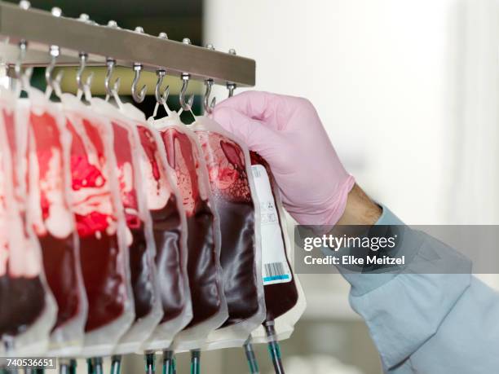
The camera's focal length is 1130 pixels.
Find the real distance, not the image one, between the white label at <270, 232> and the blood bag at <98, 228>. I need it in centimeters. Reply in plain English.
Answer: From the white label at <270, 232> to the blood bag at <98, 228> it is 18.2 cm.
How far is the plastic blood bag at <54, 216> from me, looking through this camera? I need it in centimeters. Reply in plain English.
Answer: The z-distance from the camera to the plastic blood bag at <54, 216> is 76.8 cm.
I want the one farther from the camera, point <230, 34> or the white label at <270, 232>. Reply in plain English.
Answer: Of point <230, 34> and the white label at <270, 232>, the one farther from the camera is point <230, 34>.
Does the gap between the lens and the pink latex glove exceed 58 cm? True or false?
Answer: True.
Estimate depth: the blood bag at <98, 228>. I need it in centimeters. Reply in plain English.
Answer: The blood bag at <98, 228> has a depth from the camera of 78.9 cm.
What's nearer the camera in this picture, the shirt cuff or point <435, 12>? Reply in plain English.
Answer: Between the shirt cuff and point <435, 12>, the one that comes first in depth is the shirt cuff.
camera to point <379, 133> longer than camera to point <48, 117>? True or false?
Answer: True.
